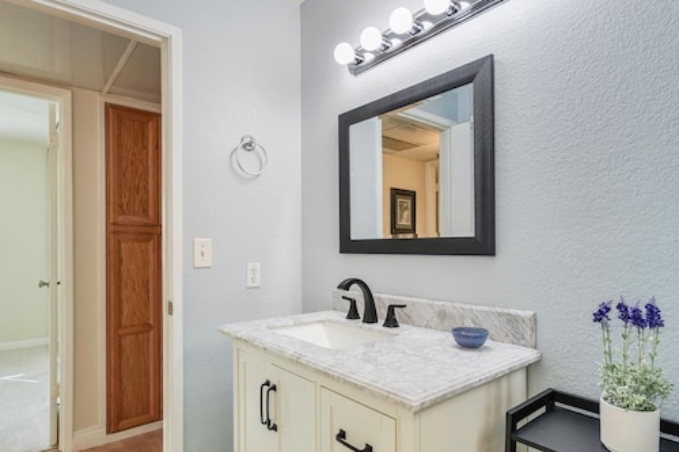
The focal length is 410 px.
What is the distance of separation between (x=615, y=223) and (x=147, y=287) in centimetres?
257

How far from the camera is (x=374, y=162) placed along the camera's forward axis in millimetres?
1724

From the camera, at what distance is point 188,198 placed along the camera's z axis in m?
1.70

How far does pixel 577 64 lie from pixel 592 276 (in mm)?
574

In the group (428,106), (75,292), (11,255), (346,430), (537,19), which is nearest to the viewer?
(346,430)

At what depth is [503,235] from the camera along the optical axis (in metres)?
1.29

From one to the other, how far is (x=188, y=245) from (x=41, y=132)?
3.38 m

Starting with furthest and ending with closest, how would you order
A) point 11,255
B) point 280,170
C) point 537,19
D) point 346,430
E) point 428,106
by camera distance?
point 11,255 > point 280,170 > point 428,106 > point 537,19 > point 346,430

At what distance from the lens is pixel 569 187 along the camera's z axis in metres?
1.14

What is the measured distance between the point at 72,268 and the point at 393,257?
193 centimetres

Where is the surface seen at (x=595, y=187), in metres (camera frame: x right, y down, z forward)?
(0.67, -0.10, 1.09)

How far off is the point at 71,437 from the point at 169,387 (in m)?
1.22

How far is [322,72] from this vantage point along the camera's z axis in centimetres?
199

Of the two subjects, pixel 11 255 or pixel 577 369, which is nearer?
pixel 577 369

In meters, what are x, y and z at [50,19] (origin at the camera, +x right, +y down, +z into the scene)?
(-1.27, -0.91, 1.75)

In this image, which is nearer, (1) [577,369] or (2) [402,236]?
(1) [577,369]

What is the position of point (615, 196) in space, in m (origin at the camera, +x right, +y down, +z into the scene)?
(0.70, -0.08, 1.06)

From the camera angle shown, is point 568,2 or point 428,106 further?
point 428,106

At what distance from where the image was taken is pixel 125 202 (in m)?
2.57

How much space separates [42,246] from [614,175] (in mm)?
5244

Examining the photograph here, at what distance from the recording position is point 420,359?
3.67 ft

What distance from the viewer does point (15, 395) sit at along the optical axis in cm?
317

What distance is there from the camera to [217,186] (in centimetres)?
180
